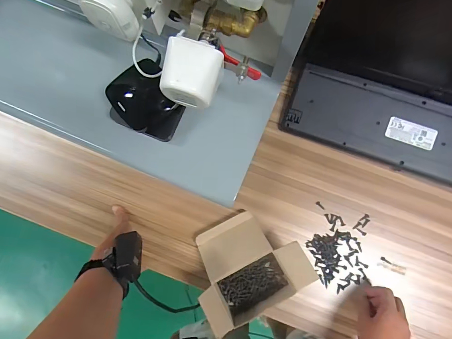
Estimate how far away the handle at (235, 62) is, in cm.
37.3
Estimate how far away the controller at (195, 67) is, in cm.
35.2
